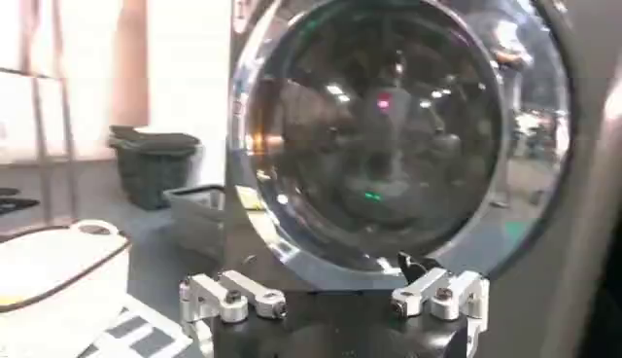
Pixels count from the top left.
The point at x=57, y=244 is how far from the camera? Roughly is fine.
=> Around 87 centimeters
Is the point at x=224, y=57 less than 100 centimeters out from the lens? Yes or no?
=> No
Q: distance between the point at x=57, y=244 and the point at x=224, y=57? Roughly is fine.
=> Around 140 centimeters
